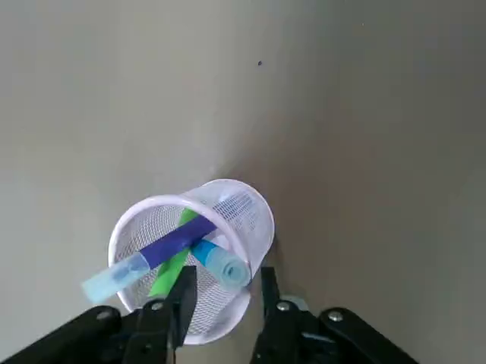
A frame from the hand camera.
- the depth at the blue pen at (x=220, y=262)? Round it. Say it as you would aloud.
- Sixteen centimetres.
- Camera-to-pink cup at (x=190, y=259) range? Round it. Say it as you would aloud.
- Twenty centimetres.
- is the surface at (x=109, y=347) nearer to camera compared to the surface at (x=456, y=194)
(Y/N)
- Y.
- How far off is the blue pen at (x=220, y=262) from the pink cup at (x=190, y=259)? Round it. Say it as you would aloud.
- Five centimetres.
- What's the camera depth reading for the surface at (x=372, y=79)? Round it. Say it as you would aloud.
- Twenty-one centimetres.
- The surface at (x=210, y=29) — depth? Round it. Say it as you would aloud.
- Twenty-four centimetres.
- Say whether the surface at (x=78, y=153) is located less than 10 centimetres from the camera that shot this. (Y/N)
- N.
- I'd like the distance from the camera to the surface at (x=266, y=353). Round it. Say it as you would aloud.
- Eight centimetres.
